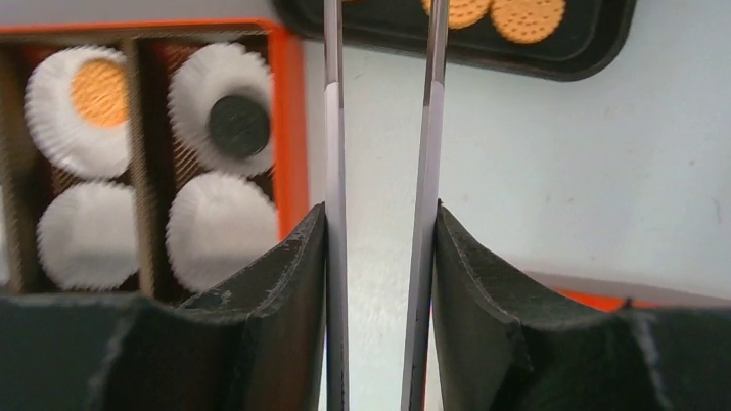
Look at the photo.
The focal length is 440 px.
The lateral offset of the dark round cookie at (239,122) from the gripper fingertips is 10.3 centimeters to the left.
In the pointing direction, the distance still to close between the jaws and the black tray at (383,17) is 19.7 centimeters.
Measured from the camera, the dark round cookie at (239,122) is 31.7 centimeters away.
The off-center distance of the orange cookie at (528,6) from the gripper centerline is 9.7 centimeters to the right.
